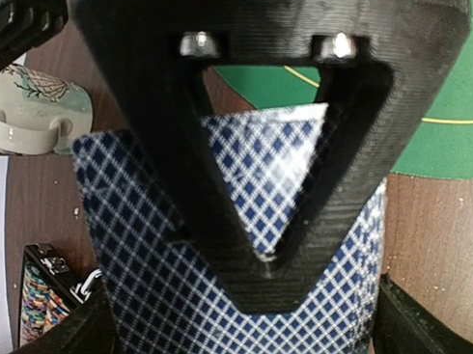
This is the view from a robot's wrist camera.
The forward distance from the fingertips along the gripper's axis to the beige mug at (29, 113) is 14.7 centimeters.
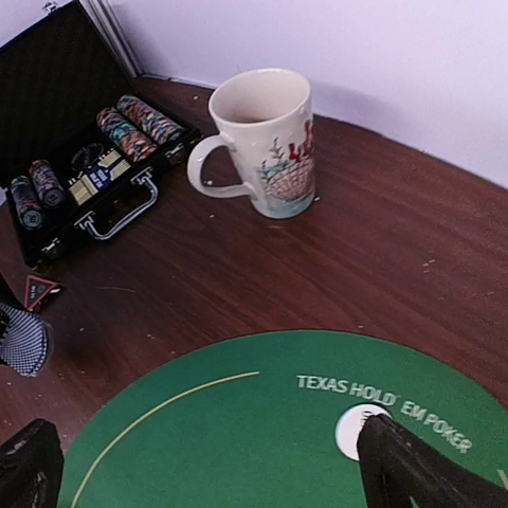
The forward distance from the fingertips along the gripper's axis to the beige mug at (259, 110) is 30.5 centimeters.
